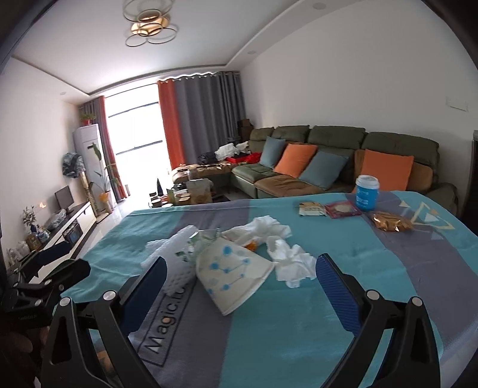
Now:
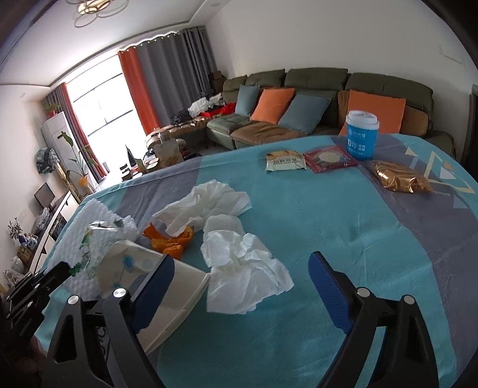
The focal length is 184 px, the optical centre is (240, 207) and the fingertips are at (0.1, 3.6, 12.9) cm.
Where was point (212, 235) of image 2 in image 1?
[277, 242]
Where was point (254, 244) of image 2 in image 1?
[298, 251]
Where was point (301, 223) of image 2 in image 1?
[322, 246]
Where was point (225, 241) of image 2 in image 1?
[283, 247]
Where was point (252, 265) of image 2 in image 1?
[296, 263]
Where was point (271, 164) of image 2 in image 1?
[303, 210]
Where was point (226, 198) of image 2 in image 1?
[275, 228]
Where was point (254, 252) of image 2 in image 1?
[298, 255]
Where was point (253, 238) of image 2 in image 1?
[298, 248]
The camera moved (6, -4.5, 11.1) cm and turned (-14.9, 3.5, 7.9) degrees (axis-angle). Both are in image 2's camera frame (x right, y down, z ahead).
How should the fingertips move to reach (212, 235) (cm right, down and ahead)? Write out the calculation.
Match in image 1: (277, 242)
Lens distortion: small
Corrected for the turn = (277, 242) rotated by (14.9, -3.5, -7.9) degrees = (266, 189)
Parallax in x = 266 − 212 = 54 px
Pixels from centre = 266 − 240 = 26 px
Depth = (focal length × move right − pixels from centre × move ahead) ÷ parallax = (184 × 6 − 26 × 11.1) ÷ 54 = (1104 − 288.6) ÷ 54 = 815.4 ÷ 54 = 15.1 cm
Right of the camera = (x − centre x) × depth ÷ focal length = (212 − 240) × 15.1 ÷ 184 = -2.3 cm
Down from the camera = (y − centre y) × depth ÷ focal length = (235 − 207) × 15.1 ÷ 184 = 2.3 cm
Offset = (right, down, depth) − fingertips = (-2.3, 2.3, 15.1) − (0.1, 3.6, 12.9) = (-2.4, -1.3, 2.2) cm
Between the fingers? no
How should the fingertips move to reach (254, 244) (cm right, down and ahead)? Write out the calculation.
Match in image 1: (298, 251)
Lens distortion: small
Corrected for the turn = (298, 251) rotated by (14.9, -3.5, -7.9) degrees = (287, 195)
Parallax in y = 195 − 244 = -49 px
Pixels from centre = 195 − 207 = -12 px
Depth = (focal length × move down − pixels from centre × move ahead) ÷ parallax = (184 × (-4.5) − (-12) × 11.1) ÷ (-49) = (-828 − (-133.2)) ÷ (-49) = -694.8 ÷ (-49) = 14.2 cm
Right of the camera = (x − centre x) × depth ÷ focal length = (254 − 240) × 14.2 ÷ 184 = 1.1 cm
Down from the camera = (y − centre y) × depth ÷ focal length = (244 − 207) × 14.2 ÷ 184 = 2.9 cm
Offset = (right, down, depth) − fingertips = (1.1, 2.9, 14.2) − (0.1, 3.6, 12.9) = (1.0, -0.7, 1.3) cm
Between the fingers? maybe
